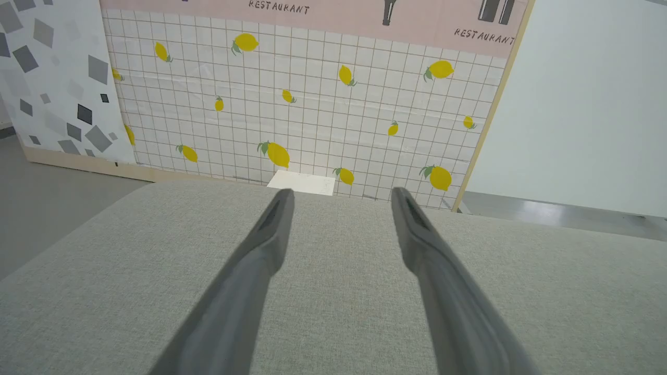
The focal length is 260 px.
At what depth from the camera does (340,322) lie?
221mm

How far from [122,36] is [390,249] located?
1.010m

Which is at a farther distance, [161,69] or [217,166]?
[217,166]

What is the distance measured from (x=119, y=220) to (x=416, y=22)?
804mm

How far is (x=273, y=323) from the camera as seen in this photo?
0.703 feet

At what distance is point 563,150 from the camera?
3.289 feet

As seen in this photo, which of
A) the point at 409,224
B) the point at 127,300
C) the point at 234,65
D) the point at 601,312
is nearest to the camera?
the point at 409,224

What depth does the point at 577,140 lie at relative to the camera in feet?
3.214

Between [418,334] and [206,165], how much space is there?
95.0 cm

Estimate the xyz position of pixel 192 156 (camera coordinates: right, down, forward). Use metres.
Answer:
(-0.524, -0.081, 0.957)

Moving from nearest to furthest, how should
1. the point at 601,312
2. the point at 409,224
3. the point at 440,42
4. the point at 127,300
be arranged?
the point at 409,224 → the point at 127,300 → the point at 601,312 → the point at 440,42

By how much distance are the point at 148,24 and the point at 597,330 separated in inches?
45.22

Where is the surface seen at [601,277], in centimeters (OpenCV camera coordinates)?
(34.4, 12.7, 30.4)

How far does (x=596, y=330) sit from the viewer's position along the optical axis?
23.3cm

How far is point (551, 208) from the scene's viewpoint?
3.688 feet

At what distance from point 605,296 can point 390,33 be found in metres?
0.722

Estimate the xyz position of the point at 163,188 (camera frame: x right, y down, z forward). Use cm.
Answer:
(-27.3, 1.8, 41.2)

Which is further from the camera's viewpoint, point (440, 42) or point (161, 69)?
point (161, 69)

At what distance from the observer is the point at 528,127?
3.198 feet

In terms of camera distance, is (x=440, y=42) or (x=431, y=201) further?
(x=431, y=201)

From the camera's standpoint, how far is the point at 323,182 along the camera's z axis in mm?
909

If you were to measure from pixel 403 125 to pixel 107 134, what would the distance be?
1.084 metres

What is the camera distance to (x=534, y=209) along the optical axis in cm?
112.2
